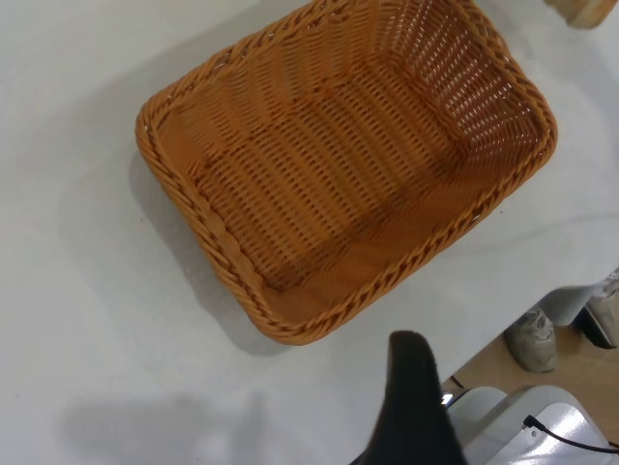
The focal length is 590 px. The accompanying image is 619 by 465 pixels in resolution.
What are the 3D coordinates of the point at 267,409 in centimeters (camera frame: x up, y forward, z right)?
(-13.3, 46.4, -3.8)

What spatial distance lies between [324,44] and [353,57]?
5.0 centimetres

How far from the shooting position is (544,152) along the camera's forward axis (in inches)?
18.55

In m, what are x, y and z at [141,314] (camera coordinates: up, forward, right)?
(-0.058, 0.457, -0.134)

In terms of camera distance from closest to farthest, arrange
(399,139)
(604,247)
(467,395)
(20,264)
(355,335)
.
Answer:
(20,264) < (355,335) < (399,139) < (604,247) < (467,395)

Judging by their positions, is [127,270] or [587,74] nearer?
[127,270]

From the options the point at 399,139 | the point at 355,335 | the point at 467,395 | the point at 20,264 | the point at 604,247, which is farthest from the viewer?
the point at 467,395

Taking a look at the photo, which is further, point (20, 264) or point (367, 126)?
point (367, 126)

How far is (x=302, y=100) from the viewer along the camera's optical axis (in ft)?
1.694

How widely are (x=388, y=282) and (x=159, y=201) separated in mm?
198

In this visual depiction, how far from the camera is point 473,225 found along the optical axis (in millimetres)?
448

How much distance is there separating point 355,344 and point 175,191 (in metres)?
0.203

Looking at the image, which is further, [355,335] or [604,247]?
[604,247]

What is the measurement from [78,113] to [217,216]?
5.51 inches

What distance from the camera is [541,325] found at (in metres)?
1.433

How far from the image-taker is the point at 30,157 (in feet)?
1.521

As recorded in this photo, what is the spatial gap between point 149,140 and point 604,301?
1.399 metres

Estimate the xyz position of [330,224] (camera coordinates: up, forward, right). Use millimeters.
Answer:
(13, 499, 12)

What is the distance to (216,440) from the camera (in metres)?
0.449

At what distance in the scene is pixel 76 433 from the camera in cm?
42.6

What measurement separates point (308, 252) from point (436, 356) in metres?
0.145

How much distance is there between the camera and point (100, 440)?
429mm

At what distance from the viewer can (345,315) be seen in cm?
40.2
